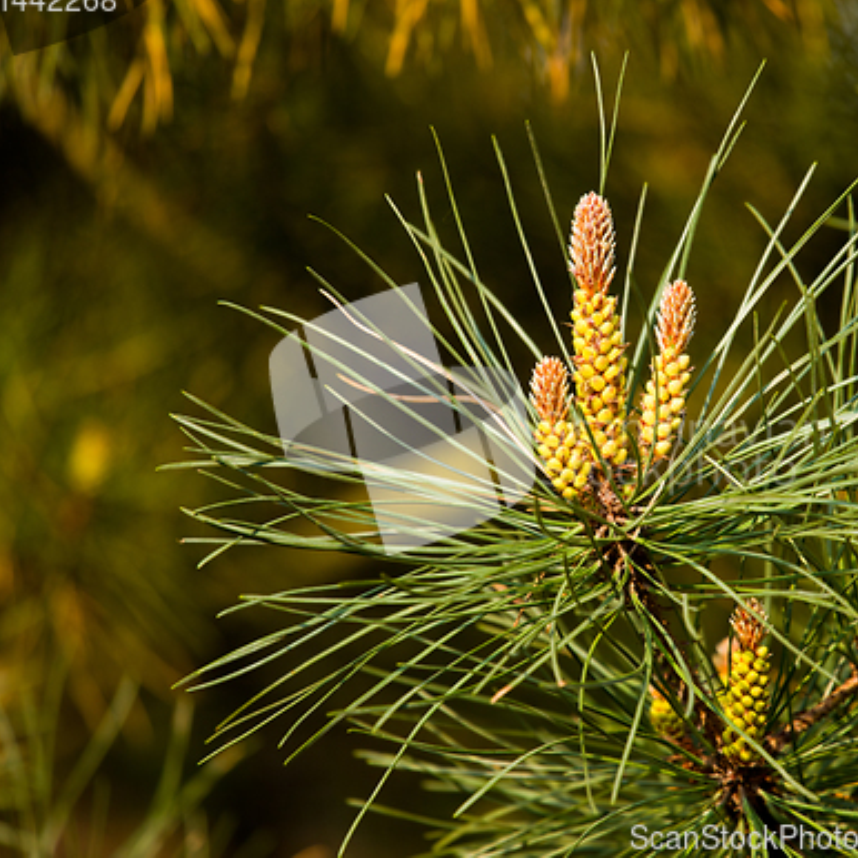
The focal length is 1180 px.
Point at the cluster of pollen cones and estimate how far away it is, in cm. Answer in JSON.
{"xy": [607, 370], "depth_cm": 31.6}
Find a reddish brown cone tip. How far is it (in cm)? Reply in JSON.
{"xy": [592, 245], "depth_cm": 31.1}
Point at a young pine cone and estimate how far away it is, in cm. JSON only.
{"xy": [599, 332], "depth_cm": 31.5}
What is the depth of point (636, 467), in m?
0.326
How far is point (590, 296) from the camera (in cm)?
31.2
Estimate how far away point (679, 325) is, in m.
0.316
